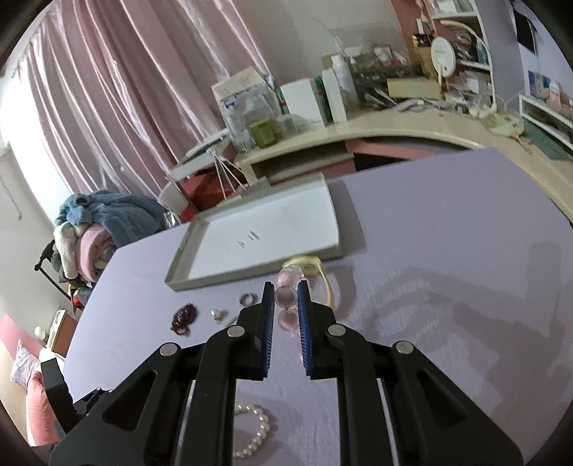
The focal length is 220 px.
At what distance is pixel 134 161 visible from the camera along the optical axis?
0.994 metres

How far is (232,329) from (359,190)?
34.3cm

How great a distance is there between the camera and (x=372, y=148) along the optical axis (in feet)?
2.055

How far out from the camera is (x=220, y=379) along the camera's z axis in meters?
0.052

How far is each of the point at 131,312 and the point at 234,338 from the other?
1.404 ft

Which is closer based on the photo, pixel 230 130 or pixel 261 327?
pixel 261 327

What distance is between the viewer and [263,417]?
0.160 metres

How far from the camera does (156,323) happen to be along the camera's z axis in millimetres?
308

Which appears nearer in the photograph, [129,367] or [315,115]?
[129,367]

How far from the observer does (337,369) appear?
6.5cm

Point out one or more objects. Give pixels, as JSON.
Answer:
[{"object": "pink bead bracelet", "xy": [285, 299]}]

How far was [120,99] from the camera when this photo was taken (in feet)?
2.399

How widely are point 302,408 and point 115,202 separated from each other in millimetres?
1334

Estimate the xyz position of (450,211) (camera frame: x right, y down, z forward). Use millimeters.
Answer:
(239, -32, 256)

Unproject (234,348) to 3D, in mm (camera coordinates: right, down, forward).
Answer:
(-18, 41, 69)

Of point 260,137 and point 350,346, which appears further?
point 260,137

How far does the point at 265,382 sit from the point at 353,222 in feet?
0.799

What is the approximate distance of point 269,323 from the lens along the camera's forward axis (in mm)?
84
